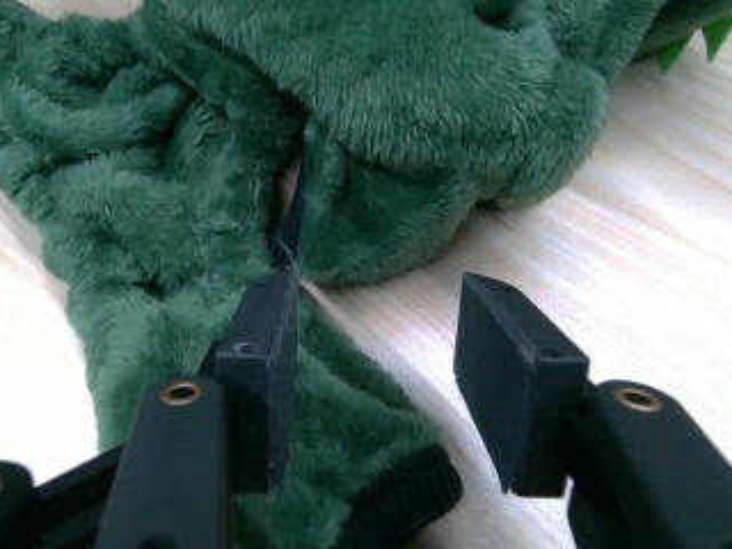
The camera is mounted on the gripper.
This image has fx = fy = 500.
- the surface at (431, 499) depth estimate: 9.7 cm
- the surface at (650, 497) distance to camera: 5.2 cm
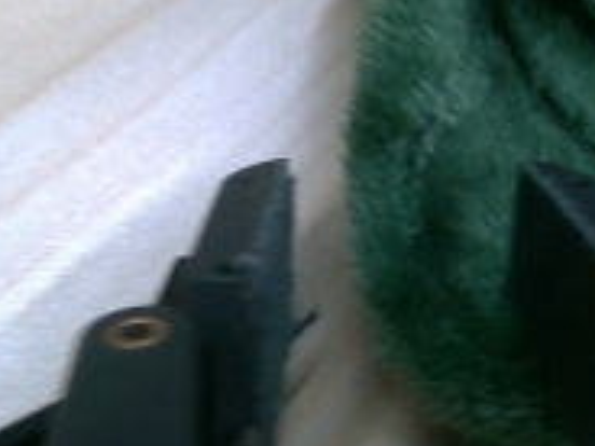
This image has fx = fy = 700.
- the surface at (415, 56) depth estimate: 8.6 cm
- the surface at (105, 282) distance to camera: 11.6 cm
